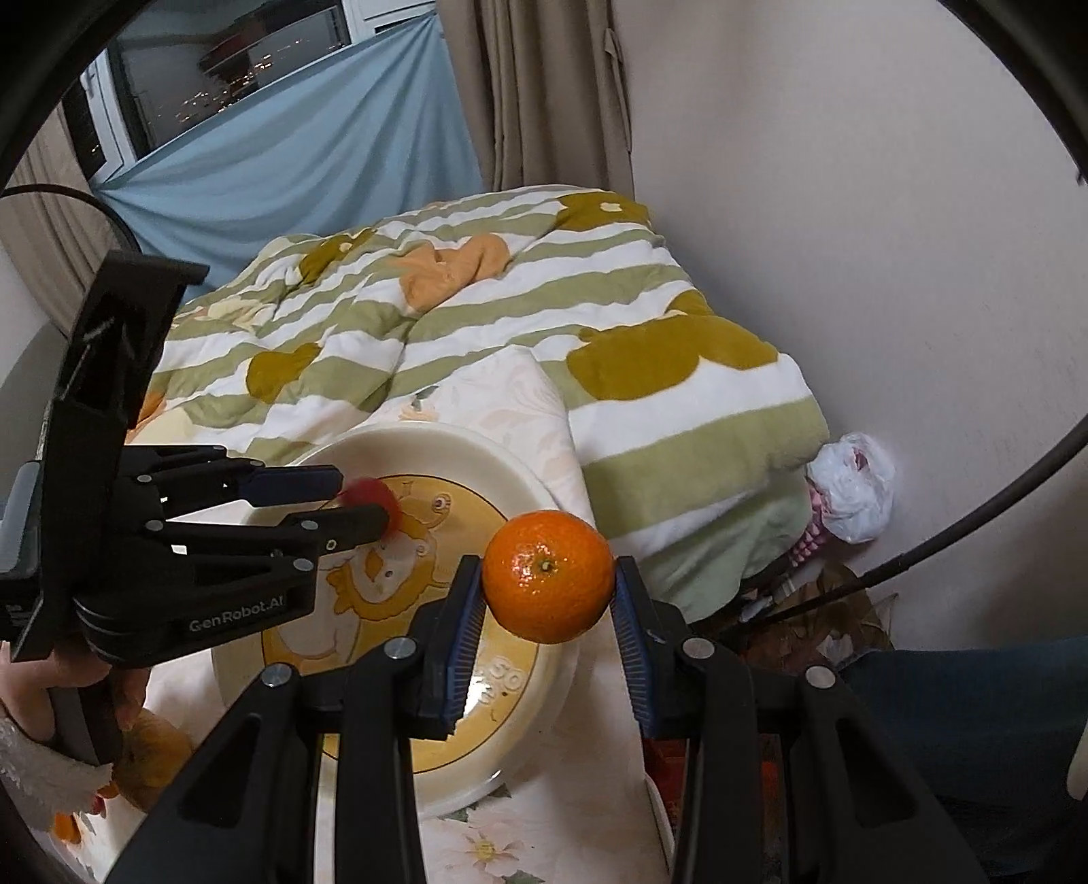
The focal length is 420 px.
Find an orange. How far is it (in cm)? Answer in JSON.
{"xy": [549, 581], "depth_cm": 10.0}
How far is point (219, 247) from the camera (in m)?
0.97
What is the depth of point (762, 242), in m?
0.59
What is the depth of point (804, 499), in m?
0.47
